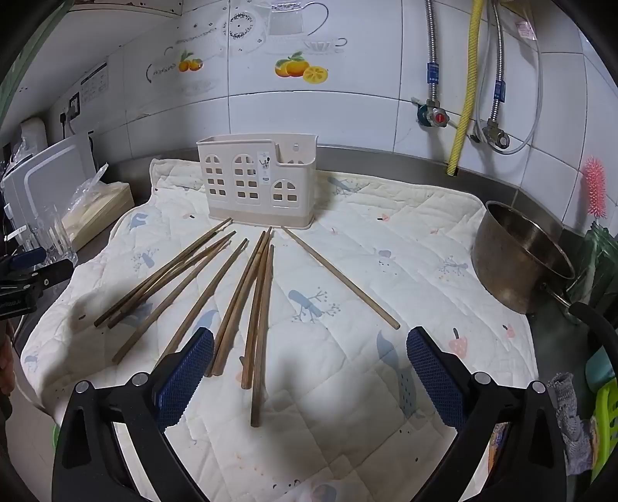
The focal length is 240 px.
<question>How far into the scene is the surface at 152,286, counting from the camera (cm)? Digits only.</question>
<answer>26.6</answer>
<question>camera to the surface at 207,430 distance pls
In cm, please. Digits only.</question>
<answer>14.2</answer>
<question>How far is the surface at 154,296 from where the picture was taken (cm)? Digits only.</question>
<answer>25.4</answer>
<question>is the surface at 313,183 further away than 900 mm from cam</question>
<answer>No</answer>
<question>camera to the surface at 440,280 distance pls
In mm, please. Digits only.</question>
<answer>288</answer>
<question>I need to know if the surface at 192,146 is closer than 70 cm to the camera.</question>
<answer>Yes</answer>
